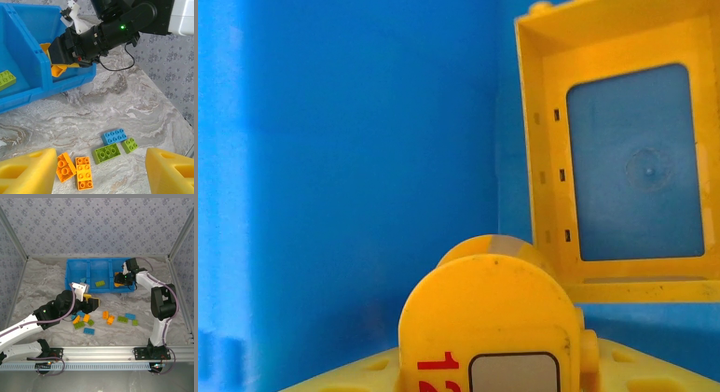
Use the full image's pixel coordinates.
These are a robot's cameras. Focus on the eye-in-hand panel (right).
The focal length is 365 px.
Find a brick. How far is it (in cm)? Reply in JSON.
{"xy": [490, 348], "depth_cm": 7.2}
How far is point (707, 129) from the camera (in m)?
0.127
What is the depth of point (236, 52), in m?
0.070
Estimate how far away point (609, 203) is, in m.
0.143
